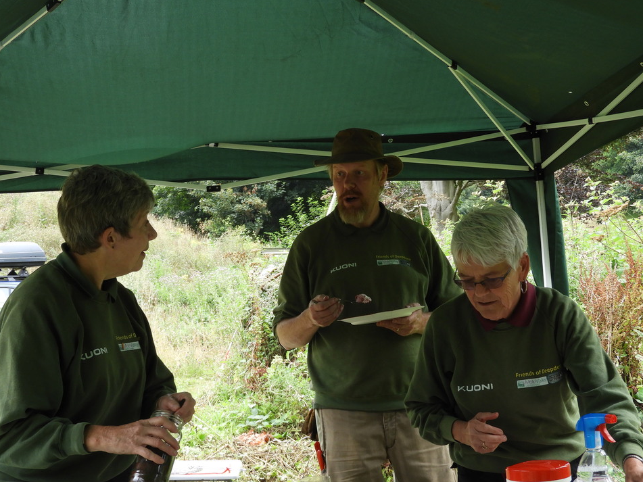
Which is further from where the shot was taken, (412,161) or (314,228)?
(412,161)

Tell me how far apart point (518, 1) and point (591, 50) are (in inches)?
17.7

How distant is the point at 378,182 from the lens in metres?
3.17

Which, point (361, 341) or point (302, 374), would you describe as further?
point (302, 374)

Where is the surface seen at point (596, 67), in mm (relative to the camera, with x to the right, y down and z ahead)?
(1100, -696, 2798)

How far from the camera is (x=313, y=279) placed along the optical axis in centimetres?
306

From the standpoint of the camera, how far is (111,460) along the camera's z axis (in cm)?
197

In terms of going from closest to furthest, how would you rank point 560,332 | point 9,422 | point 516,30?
point 9,422
point 560,332
point 516,30

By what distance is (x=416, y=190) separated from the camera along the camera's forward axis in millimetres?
12358

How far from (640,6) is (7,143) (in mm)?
2934

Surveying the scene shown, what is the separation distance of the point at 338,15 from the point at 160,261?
10.1 metres

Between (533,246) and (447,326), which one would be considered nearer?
(447,326)

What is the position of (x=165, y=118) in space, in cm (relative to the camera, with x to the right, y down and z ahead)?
(-79, -62, 346)

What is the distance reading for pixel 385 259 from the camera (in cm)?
301

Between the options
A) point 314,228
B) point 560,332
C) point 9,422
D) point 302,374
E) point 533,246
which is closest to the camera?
point 9,422

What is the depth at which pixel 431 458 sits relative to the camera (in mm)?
2903

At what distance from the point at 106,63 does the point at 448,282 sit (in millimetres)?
1827

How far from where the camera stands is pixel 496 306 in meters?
2.05

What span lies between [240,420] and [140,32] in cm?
571

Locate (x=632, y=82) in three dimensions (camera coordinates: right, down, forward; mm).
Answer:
(1208, -614, 2717)

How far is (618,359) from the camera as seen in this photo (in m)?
6.38

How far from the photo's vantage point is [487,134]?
3853 millimetres

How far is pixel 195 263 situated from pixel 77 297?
11.0m
